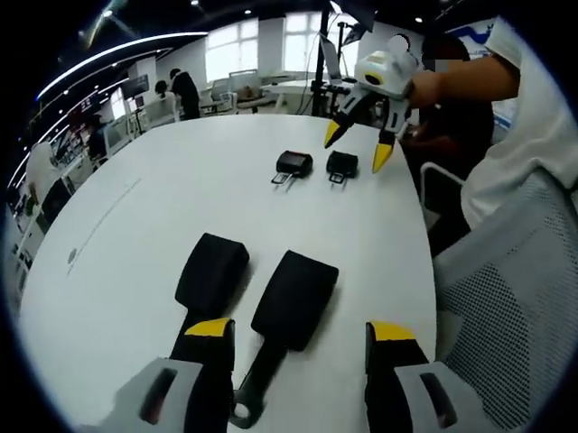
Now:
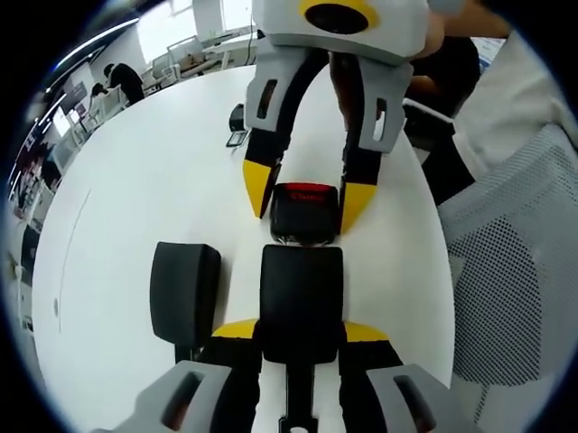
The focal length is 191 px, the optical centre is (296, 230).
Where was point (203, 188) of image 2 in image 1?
[247, 205]
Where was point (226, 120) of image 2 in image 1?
[274, 159]
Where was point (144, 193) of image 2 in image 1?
[196, 196]
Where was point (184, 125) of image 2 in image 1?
[238, 154]
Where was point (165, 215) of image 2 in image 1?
[211, 216]
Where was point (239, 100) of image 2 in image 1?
[287, 147]
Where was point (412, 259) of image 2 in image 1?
[401, 288]
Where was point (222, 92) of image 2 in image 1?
[273, 134]
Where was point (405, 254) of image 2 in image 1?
[396, 283]
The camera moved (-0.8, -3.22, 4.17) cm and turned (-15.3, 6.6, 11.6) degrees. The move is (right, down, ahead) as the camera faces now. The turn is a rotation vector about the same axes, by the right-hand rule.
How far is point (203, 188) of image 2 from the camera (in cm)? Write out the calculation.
Same point in image 1: (247, 205)
Lens distortion: too large to triangulate
Estimated depth ~ 16.2 cm
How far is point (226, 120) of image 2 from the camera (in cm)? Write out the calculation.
Same point in image 1: (274, 159)
Lens distortion: too large to triangulate
Estimated depth ~ 21.3 cm
